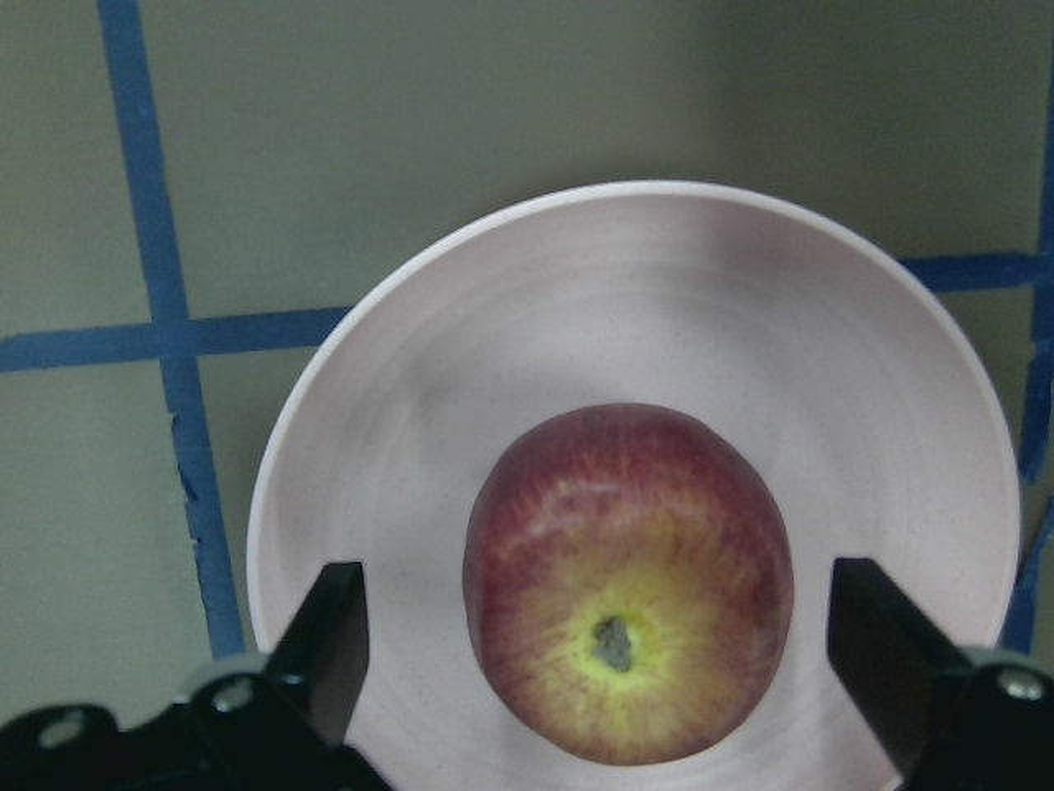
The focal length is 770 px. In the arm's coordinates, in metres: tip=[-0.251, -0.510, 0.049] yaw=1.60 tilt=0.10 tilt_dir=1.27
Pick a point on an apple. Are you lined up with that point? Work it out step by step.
Apple: at (626, 602)
Where the gripper would land: (596, 579)
Error right in the picture ≈ 0.004 m
Error up in the picture ≈ 0.000 m
Picture right, in the arm's axes = (cos(yaw), sin(yaw)) = (cos(1.60), sin(1.60)) = (-0.029, 1.000)
Picture up, in the arm's axes = (-sin(yaw), cos(yaw)) = (-1.000, -0.029)
Move = error right × picture right + error up × picture up = 0.004 × (-0.029, 1.000) + 0.000 × (-1.000, -0.029) = (0.000, 0.004) m
Target = tip + move = (-0.251, -0.510) + (0.000, 0.004) = (-0.251, -0.506) m
Length of the move = √(0.000² + 0.004²) = 0.004 m
Lined up (within 0.02 m)? 0.004 < 0.02, so yes
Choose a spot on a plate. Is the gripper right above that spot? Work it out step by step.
Plate: at (659, 280)
Where the gripper would land: (596, 579)
Error right in the picture ≈ 0.023 m
Error up in the picture ≈ 0.055 m
Picture right, in the arm's axes = (cos(yaw), sin(yaw)) = (cos(1.60), sin(1.60)) = (-0.029, 1.000)
Picture up, in the arm's axes = (-sin(yaw), cos(yaw)) = (-1.000, -0.029)
Move = error right × picture right + error up × picture up = 0.023 × (-0.029, 1.000) + 0.055 × (-1.000, -0.029) = (-0.056, 0.021) m
Target = tip + move = (-0.251, -0.510) + (-0.056, 0.021) = (-0.307, -0.489) m
Length of the move = √((-0.056)² + 0.021²) = 0.060 m
Lined up (within 0.02 m)? 0.060 ≥ 0.02, so no
